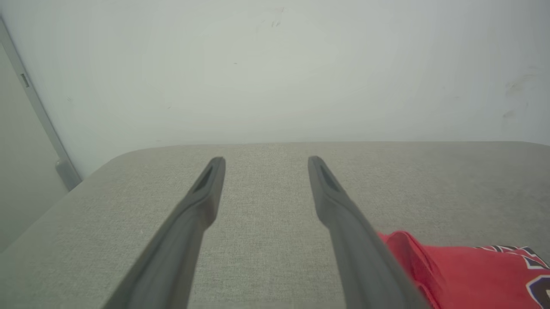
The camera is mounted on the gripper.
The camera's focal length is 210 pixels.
nearer to lens (pixel (x=220, y=273) / the thin grey bar near (x=47, y=124)): pixel (x=220, y=273)
nearer to lens (the plain white wall near (x=275, y=68) / pixel (x=63, y=266)): pixel (x=63, y=266)
nearer to lens (pixel (x=337, y=74) / pixel (x=474, y=164)): pixel (x=474, y=164)
nearer to lens (pixel (x=177, y=119) / pixel (x=373, y=47)): pixel (x=373, y=47)
pixel (x=397, y=94) camera depth (centimeters): 60.2
distance between the plain white wall near (x=275, y=68) and the thin grey bar near (x=47, y=124) (centimeters): 74.9
3D distance between pixel (x=220, y=273) and pixel (x=373, y=47) (centimeters): 59.9
